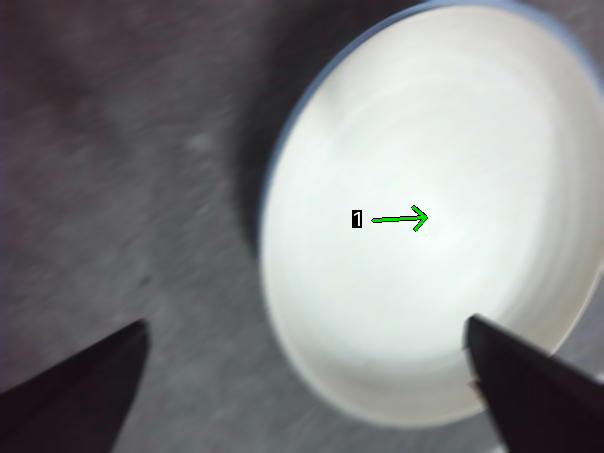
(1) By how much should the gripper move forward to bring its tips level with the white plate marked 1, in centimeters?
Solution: The white plate marked 1: 10.9 cm.
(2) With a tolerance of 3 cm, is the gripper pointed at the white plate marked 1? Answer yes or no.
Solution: no
